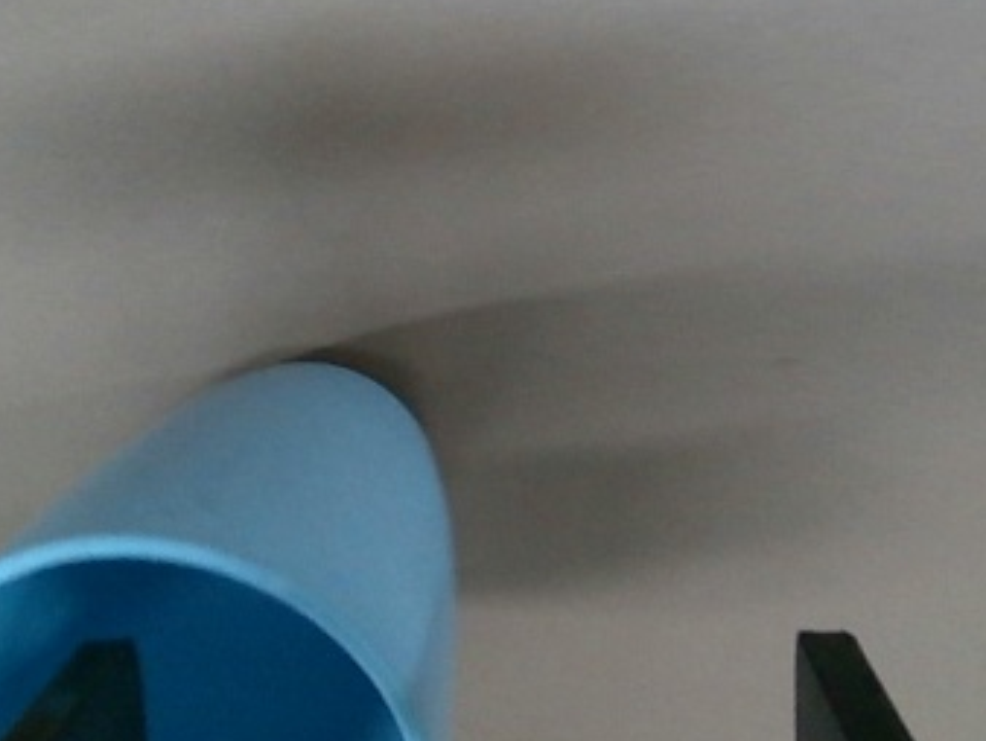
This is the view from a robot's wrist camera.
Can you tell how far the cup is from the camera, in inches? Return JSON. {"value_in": 6.0}
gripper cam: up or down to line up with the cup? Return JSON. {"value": "up"}
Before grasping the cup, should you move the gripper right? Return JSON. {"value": false}
